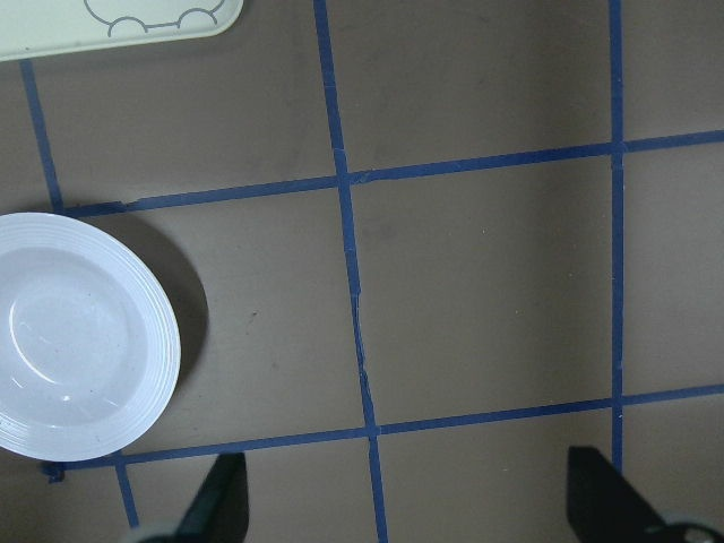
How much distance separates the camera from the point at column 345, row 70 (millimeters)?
431 mm

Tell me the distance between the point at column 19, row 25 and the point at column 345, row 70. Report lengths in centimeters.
26.0 cm

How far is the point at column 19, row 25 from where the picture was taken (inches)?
16.2 in

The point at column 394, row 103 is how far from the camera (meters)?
0.438 m

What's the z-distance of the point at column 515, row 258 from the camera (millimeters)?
470 mm

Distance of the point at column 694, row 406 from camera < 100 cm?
yes

